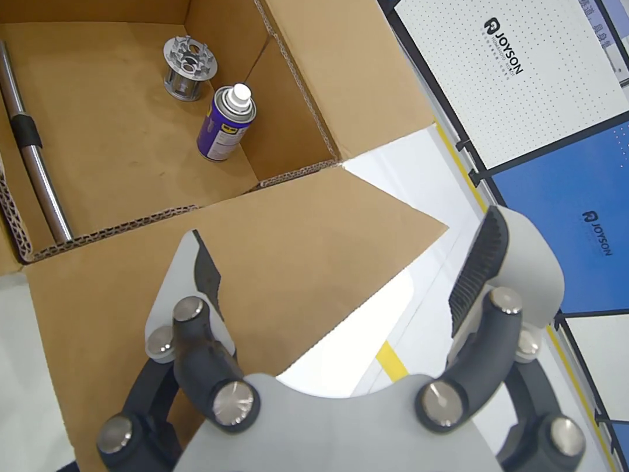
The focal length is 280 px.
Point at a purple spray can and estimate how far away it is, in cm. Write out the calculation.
Position in the image: (225, 123)
Edges: (207, 114), (247, 130)
Size in the image = √((247 − 207)² + (130 − 114)²) = 43 px
Actual size ≈ 4.3 cm
Depth = focal length × actual size / size in the image = 280 × 4.3 / 43 = 28.0 cm
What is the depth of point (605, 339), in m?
2.252
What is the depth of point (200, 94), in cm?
36.4
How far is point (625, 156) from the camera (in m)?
1.676
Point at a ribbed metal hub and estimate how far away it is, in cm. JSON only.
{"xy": [188, 65], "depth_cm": 31.7}
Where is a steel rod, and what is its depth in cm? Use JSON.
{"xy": [34, 154], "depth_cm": 24.1}
